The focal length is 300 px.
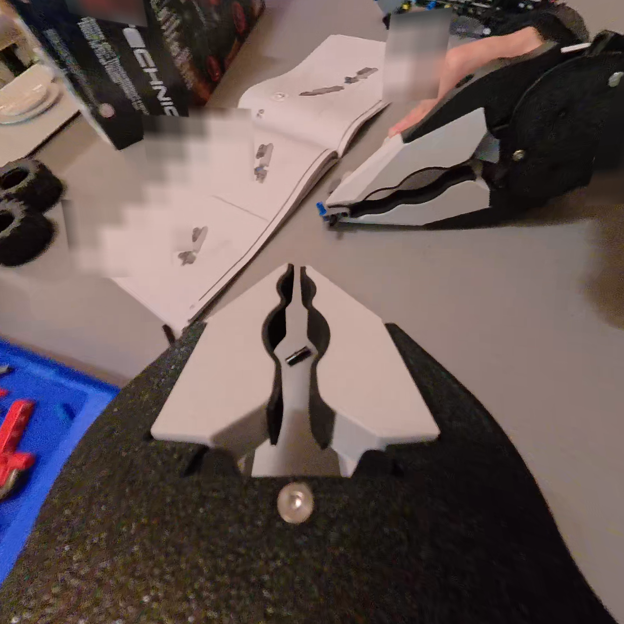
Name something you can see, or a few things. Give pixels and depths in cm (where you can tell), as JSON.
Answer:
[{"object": "open white instruction booklet", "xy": [235, 191]}, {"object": "grey worktop", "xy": [480, 328], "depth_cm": 18.2}, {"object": "small black pin", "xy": [297, 357], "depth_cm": 18.0}]

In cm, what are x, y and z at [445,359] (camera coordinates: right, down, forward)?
(7.6, 2.6, 17.6)

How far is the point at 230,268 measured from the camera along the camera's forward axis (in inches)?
8.38

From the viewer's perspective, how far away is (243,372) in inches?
3.13

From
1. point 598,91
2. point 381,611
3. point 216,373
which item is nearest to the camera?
point 381,611

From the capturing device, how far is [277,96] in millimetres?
279

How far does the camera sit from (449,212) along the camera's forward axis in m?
0.200

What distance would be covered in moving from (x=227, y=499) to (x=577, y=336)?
0.206m

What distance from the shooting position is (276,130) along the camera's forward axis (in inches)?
10.74

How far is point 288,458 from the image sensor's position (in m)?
0.161

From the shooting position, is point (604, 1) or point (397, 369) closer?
point (397, 369)

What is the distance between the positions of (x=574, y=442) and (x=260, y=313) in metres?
0.166

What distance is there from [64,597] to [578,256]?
267 millimetres

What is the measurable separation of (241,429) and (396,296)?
0.496 feet

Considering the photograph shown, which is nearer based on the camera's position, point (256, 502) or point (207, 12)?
point (256, 502)

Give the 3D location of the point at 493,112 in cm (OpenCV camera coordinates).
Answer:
(9.3, -10.4, 15.3)

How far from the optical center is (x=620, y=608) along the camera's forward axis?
0.422ft

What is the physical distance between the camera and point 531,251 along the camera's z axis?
201 millimetres
